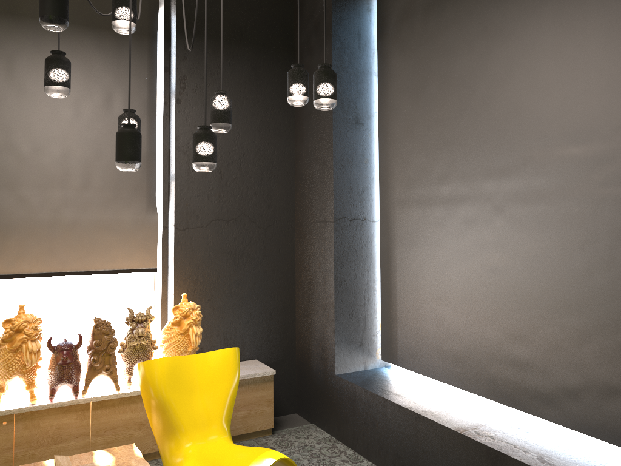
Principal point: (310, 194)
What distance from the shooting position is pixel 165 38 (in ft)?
15.3

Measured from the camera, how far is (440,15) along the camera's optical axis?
3.89 m

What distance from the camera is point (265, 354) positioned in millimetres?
4702

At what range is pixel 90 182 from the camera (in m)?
4.30

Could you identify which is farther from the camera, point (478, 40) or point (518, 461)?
point (478, 40)

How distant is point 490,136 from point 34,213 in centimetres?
337

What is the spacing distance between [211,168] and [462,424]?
28.6 meters

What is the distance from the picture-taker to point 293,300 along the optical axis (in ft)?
15.9

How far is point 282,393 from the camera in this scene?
15.6 ft

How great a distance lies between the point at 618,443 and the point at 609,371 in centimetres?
35

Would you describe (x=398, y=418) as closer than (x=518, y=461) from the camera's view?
No

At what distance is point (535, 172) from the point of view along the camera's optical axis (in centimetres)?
314

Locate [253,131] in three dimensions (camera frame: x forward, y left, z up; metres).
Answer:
(4.77, 0.50, 0.55)

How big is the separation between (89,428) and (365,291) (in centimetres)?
225

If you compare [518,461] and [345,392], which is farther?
[345,392]

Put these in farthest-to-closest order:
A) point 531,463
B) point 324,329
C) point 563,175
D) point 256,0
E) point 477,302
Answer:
point 256,0 > point 324,329 > point 477,302 > point 563,175 > point 531,463

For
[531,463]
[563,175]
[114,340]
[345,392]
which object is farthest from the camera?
[345,392]

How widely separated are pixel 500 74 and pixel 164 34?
2835 mm

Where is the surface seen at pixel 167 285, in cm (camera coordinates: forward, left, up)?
(453, 121, -77)

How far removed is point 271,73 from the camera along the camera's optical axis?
4.89 meters

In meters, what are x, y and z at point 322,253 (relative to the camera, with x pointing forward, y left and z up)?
(4.46, -0.10, -0.50)

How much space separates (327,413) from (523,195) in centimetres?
238

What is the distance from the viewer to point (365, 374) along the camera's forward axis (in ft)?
13.9
